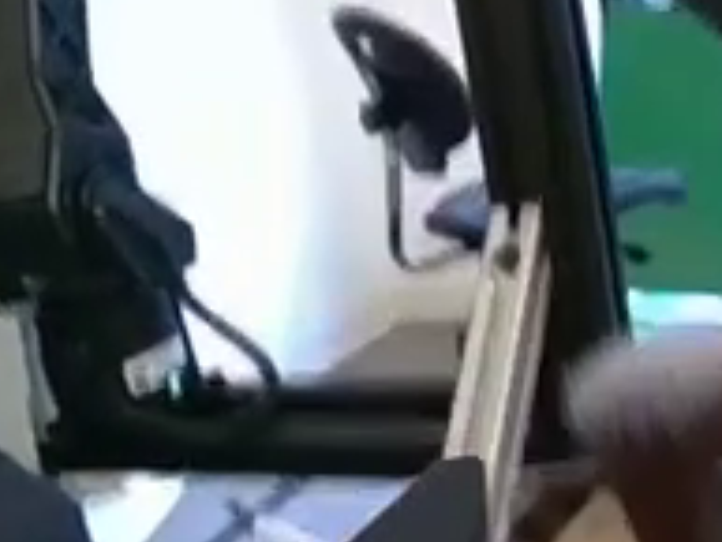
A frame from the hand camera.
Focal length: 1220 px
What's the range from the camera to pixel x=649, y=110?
2.713 m

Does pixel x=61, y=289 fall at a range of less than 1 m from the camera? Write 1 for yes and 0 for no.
1

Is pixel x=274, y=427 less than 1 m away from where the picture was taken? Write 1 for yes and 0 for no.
1

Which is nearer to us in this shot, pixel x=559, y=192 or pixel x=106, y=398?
pixel x=559, y=192

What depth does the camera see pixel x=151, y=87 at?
2.972 m

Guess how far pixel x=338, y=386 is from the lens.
0.550 m

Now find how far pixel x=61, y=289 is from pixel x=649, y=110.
2.336 m

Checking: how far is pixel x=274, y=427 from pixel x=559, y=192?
0.184 m

